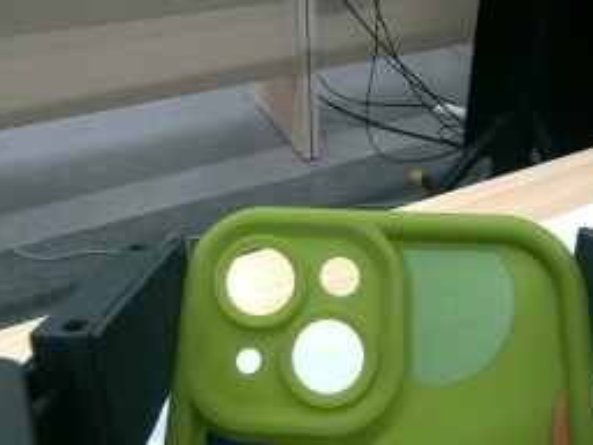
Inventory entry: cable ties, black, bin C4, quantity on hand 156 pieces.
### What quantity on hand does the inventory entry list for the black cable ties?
The entry lists 156 pieces on hand.

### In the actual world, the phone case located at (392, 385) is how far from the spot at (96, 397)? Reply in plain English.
Around 5 centimetres.

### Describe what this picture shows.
A green phone case with camera cutouts is held up close between dark gripper jaws, with a wooden tabletop, a grey floor, a pale panel and loose black cables behind it.

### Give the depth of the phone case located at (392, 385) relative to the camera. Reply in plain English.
8 centimetres or so.

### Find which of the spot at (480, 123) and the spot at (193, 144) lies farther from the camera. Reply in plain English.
The spot at (193, 144) is the more distant one.

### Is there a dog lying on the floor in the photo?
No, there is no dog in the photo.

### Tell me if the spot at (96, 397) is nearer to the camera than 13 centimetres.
Yes.

